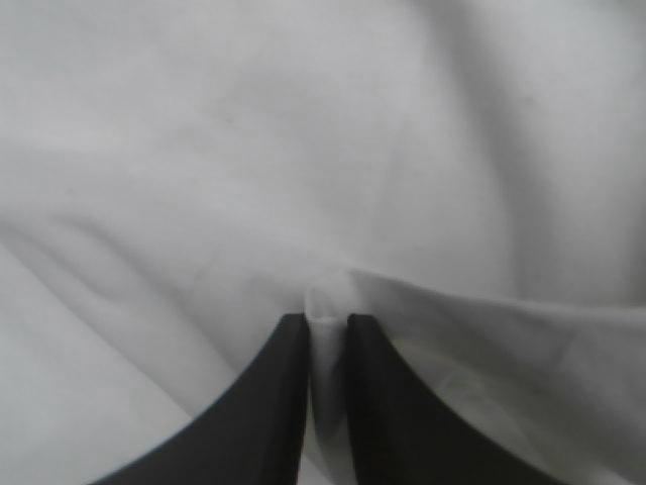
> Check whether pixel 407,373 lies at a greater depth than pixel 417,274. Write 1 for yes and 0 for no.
0
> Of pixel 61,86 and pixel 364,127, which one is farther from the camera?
It's pixel 61,86.
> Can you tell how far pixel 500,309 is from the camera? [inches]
Close to 4.7in.
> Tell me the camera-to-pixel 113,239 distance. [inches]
Around 6.2in.
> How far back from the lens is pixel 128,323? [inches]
It's 6.5in away.
